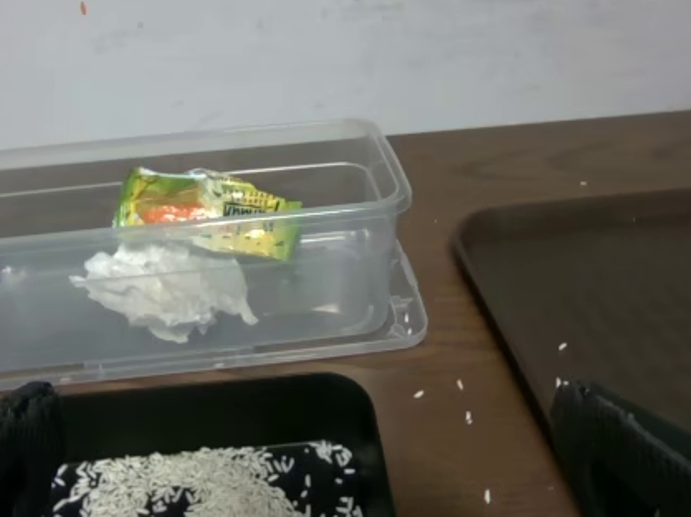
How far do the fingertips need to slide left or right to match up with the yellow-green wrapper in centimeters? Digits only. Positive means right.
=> -6.3
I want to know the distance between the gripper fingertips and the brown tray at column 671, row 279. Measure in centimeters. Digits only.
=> 36.6
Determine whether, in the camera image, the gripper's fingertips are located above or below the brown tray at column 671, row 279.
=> below
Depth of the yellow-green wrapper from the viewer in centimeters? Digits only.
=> 32.2
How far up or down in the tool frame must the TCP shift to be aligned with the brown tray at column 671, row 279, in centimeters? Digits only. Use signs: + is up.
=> -12.4
